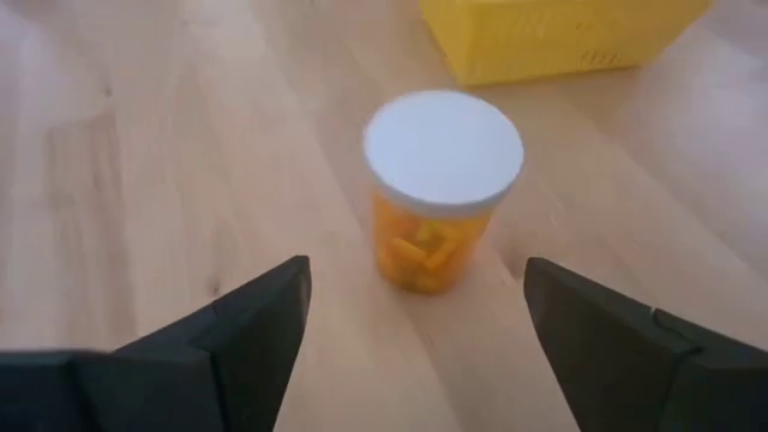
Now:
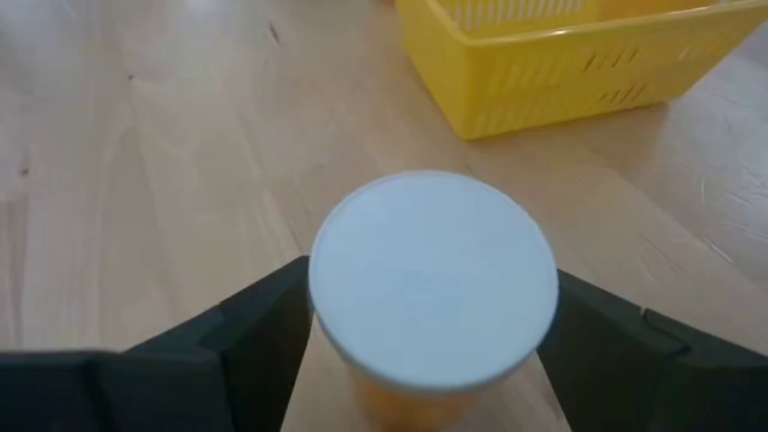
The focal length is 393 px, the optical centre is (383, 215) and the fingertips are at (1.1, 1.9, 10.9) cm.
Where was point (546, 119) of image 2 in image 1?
[536, 72]
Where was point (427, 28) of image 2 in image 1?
out of view
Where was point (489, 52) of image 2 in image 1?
[486, 9]
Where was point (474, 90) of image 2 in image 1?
[474, 41]
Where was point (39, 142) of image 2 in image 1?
[115, 70]
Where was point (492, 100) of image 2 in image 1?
[489, 50]
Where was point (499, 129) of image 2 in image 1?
[495, 76]
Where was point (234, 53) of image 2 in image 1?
[272, 7]
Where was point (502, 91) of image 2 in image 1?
[498, 43]
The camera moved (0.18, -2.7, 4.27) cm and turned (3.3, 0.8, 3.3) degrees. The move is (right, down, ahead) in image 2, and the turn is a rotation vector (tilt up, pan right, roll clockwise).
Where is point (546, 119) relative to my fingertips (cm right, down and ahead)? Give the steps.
Same point in image 1: (536, 72)
Lens distortion: small
Corrected for the turn = (536, 72) rotated by (-3.3, -0.8, -3.3) degrees = (519, 90)
Disparity in y = 90 - 119 = -29 px
Pixels from centre = 90 - 215 = -125 px
Depth = (focal length * move down - pixels from centre * move ahead) / disparity = (393 * (-2.7) - (-125) * 4.27) / (-29) = (-1061.1 - (-533.75)) / (-29) = -527.35 / (-29) = 18.2 cm
Right of the camera = (x - centre x) * depth / focal length = (546 - 383) * 18.2 / 393 = 7.5 cm
Down from the camera = (y - centre y) * depth / focal length = (119 - 215) * 18.2 / 393 = -4.4 cm
Offset = (right, down, depth) - fingertips = (7.5, -4.4, 18.2) - (1.1, 1.9, 10.9) = (6.4, -6.3, 7.3) cm
Between the fingers? no
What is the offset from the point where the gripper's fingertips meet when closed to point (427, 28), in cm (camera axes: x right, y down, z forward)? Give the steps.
Same point in image 1: out of view, so can't triangulate
Depth by eye: about 17.2 cm
Right of the camera = (x - centre x) * depth / focal length = (427 - 383) * 17.2 / 393 = 1.9 cm
Down from the camera = (y - centre y) * depth / focal length = (28 - 215) * 17.2 / 393 = -8.2 cm
Offset = (right, down, depth) - fingertips = (1.9, -8.2, 17.2) - (1.1, 1.9, 10.9) = (0.8, -10.1, 6.3) cm
Between the fingers? no
